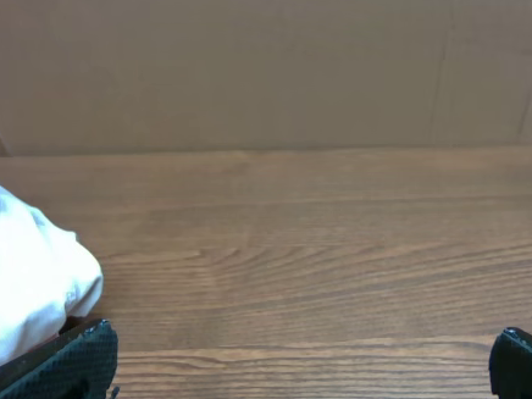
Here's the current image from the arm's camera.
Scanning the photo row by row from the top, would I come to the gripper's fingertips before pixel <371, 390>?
Yes.
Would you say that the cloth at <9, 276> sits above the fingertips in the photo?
Yes.
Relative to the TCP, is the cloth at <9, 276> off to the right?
no
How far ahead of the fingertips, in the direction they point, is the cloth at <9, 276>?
Looking down the gripper's axis, the fingertips are behind the cloth at <9, 276> by 127mm.
